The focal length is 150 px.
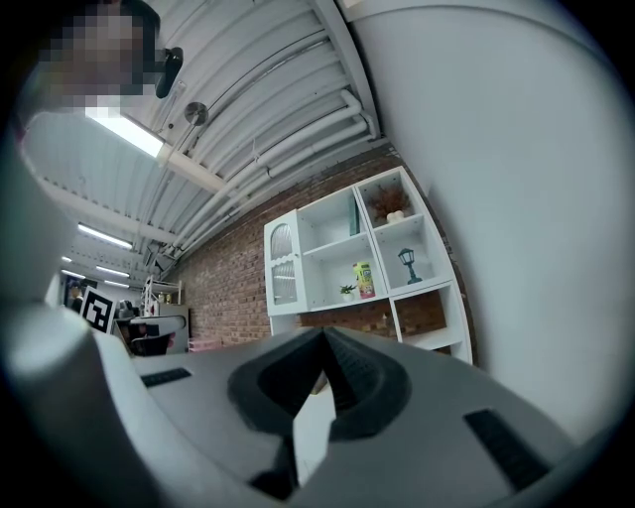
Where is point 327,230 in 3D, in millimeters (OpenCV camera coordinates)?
(54, -159, 1115)

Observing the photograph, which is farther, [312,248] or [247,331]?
[247,331]

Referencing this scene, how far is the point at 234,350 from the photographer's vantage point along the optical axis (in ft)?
0.206

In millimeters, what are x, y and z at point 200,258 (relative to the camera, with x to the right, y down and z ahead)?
(-2134, 119, 2255)

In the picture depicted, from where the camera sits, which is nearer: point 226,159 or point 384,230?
point 384,230

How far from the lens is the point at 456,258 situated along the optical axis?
74.3 cm

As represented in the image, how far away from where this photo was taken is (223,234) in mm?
2034

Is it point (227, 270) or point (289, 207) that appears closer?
point (289, 207)

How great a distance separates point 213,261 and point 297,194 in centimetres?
162.0

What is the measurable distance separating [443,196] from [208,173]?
2.373 m

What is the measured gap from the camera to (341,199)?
3.065 feet

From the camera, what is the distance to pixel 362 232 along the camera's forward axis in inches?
29.20

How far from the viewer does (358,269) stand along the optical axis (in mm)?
704

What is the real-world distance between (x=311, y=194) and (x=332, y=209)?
525 millimetres

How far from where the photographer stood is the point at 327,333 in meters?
0.097

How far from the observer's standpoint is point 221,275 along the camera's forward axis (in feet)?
5.832

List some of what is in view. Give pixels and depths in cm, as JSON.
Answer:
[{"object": "cup", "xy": [362, 280], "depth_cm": 68.2}]

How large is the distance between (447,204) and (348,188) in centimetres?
59.7
